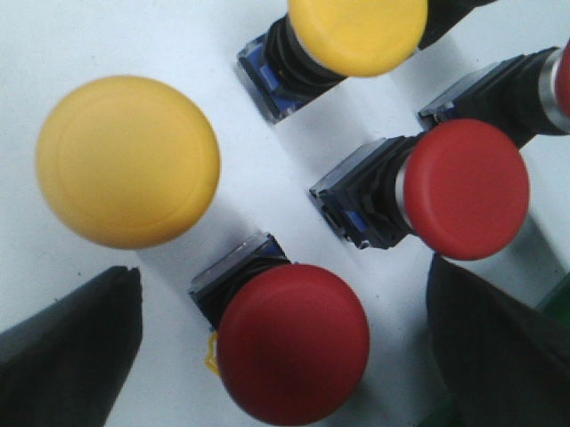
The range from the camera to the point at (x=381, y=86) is 19.5 cm.
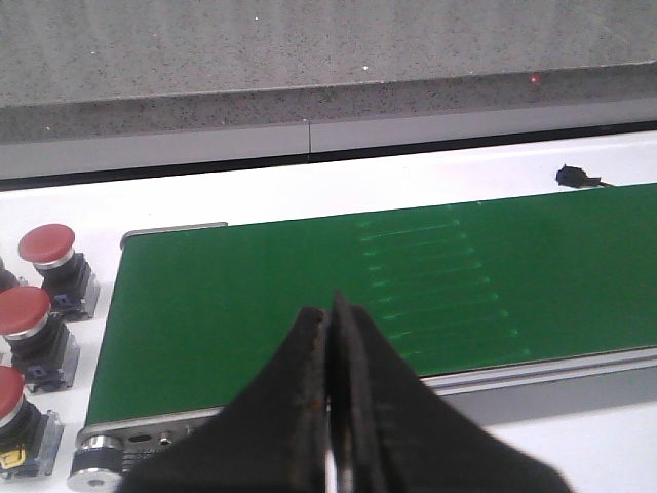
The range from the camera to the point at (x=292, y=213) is 50.9 cm.
